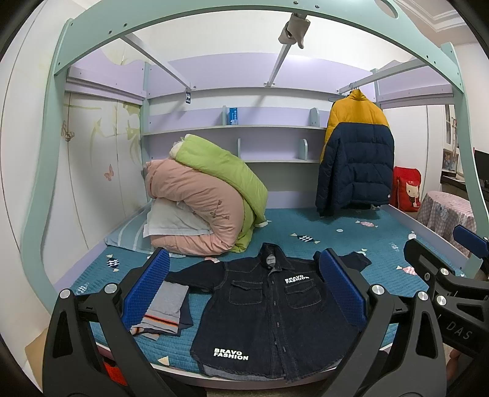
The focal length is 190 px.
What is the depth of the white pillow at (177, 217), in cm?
93.3
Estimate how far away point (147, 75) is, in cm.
110.9
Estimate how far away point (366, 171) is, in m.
1.012
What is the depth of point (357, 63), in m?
1.056
